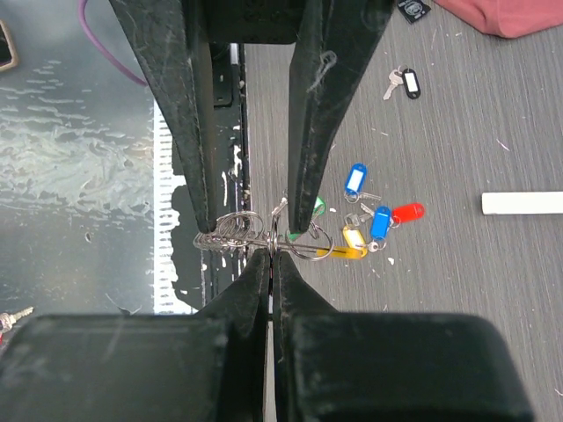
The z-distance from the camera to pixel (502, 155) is 50cm.
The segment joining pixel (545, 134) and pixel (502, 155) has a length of 7cm.
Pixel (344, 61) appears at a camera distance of 9cm.
